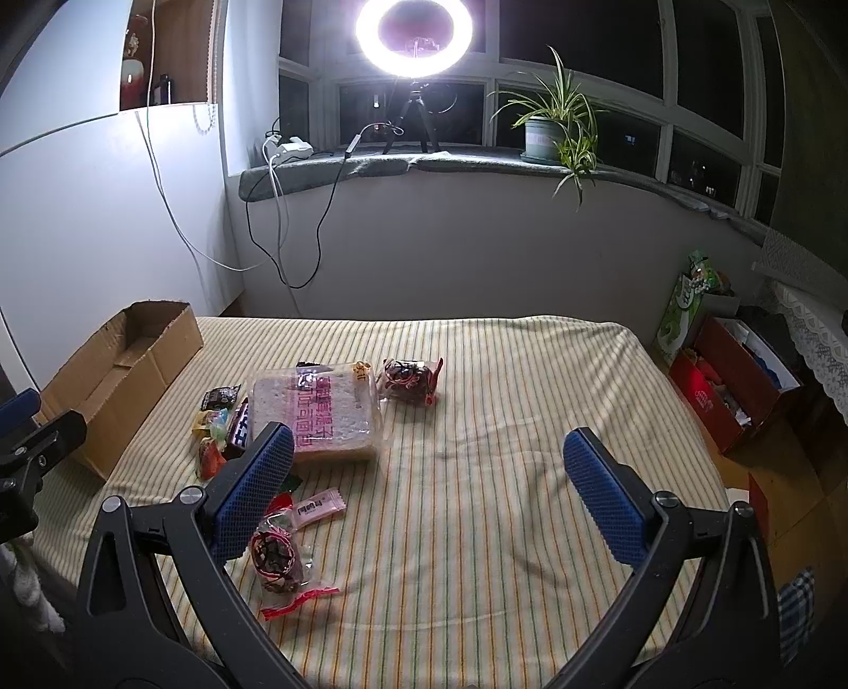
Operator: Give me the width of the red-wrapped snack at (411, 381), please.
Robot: Approximately 2.1 inches.
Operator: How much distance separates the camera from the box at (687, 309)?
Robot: 25.3 inches from the camera.
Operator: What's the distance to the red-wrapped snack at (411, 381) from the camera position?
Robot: Around 11.7 inches.
